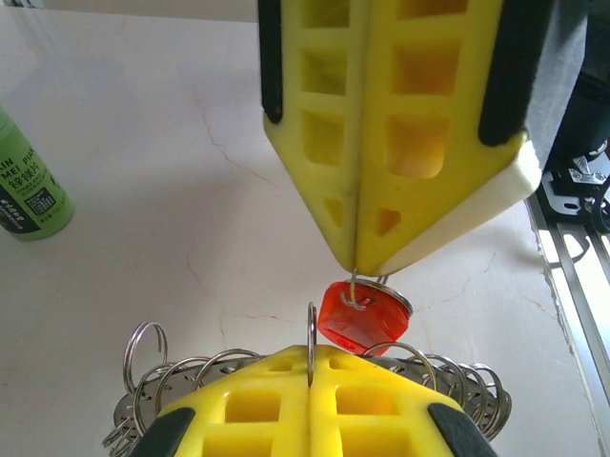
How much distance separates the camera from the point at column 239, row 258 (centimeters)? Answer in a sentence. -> Looking through the camera, the point at column 239, row 258 is about 28.1 cm away.
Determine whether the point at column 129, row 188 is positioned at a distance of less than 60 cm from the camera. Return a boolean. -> True
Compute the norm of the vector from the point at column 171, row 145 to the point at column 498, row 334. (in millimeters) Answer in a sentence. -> The point at column 171, row 145 and the point at column 498, row 334 sit about 320 mm from each other.
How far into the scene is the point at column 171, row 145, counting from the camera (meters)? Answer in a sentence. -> Relative to the camera, the point at column 171, row 145 sits at a depth of 0.362 m.
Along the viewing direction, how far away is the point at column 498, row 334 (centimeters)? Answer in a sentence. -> Measured from the camera, the point at column 498, row 334 is 24.4 cm away.
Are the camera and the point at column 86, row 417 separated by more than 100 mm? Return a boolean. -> True
